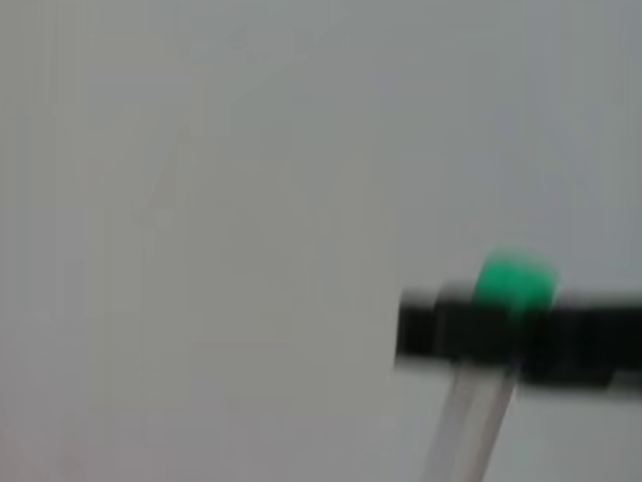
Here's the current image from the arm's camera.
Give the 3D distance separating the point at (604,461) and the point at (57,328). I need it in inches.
approx. 21.3 inches
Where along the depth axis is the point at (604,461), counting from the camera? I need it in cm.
approx. 84.5 centimetres
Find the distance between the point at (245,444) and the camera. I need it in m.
approx. 0.566 metres
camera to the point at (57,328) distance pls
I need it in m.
approx. 0.476 metres
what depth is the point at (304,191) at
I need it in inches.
approx. 23.6 inches
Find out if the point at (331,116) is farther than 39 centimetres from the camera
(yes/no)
yes
